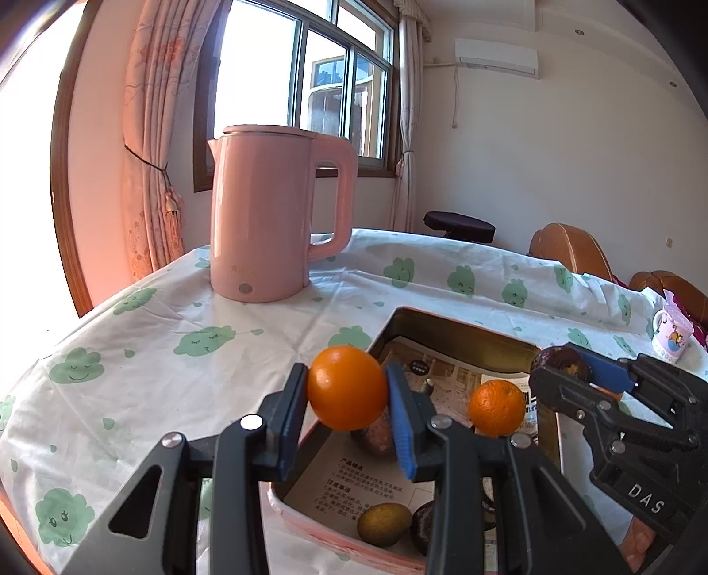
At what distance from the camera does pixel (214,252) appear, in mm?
About 307 mm.
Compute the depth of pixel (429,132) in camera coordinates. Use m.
About 2.086 m.
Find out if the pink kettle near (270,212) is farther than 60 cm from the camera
No.
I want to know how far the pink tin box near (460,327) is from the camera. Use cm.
About 22.9 cm.
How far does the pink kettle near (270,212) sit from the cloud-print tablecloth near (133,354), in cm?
About 21.5 cm.
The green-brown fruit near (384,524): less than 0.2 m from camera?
Yes.
